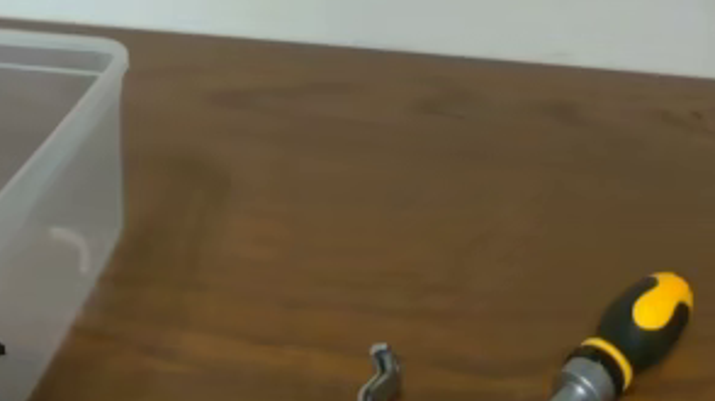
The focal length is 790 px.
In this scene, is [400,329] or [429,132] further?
[429,132]

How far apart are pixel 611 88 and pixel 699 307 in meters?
0.240

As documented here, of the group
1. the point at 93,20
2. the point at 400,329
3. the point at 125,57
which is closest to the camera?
the point at 125,57

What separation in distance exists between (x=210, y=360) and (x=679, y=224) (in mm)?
264

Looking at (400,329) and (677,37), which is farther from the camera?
(677,37)

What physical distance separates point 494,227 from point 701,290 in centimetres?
10.8

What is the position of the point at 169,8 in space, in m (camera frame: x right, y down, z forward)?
(-0.141, -0.145, 0.590)

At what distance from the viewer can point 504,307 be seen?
0.371 m

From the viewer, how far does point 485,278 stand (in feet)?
1.278

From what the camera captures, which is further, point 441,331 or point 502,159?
point 502,159

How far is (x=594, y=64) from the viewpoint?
581mm

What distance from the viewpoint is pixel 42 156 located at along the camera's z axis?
26.9 centimetres

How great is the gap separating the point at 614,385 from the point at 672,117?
0.925 feet

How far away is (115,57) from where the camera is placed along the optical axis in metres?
0.324

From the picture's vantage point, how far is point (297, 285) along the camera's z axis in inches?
14.89

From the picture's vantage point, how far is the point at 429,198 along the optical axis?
0.445m

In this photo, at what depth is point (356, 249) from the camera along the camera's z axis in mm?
403

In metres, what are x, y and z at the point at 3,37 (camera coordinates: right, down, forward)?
(-0.150, -0.069, 0.335)

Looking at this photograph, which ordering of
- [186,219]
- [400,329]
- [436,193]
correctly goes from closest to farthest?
1. [400,329]
2. [186,219]
3. [436,193]

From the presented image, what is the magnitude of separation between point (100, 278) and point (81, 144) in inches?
4.05

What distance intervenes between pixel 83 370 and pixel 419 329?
142 millimetres

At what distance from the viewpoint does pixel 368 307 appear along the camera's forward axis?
0.367 m

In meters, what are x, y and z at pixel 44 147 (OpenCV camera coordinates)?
(-0.107, -0.019, 0.273)
